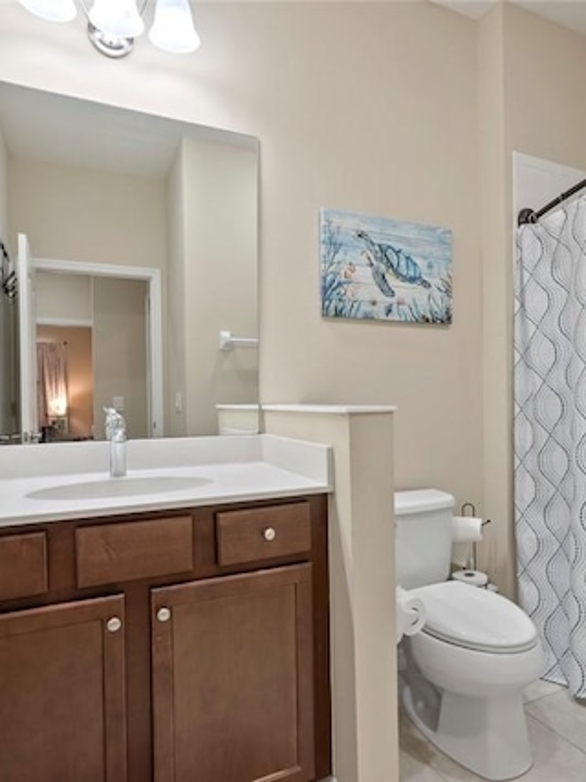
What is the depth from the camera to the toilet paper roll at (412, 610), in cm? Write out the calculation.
Opposite edges: (396, 588), (398, 642)
True size parallel to the image plane ≈ 16.0 cm
Apparent size = √((398 - 396)² + (642 - 588)²) = 54 px
Focal length ≈ 530 px
Depth = focal length × true size / apparent size = 530 × 16.0 / 54 = 157.0 cm
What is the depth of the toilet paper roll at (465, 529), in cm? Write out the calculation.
Opposite edges: (450, 527), (483, 527)
True size parallel to the image plane ≈ 12.4 cm
Apparent size = 483 - 450 = 33 px
Depth = focal length × true size / apparent size = 530 × 12.4 / 33 = 199.2 cm
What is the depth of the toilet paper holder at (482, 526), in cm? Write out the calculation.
Opposite edges: (472, 502), (472, 571)
True size parallel to the image plane ≈ 29.2 cm
Apparent size = 571 - 502 = 69 px
Depth = focal length × true size / apparent size = 530 × 29.2 / 69 = 224.3 cm
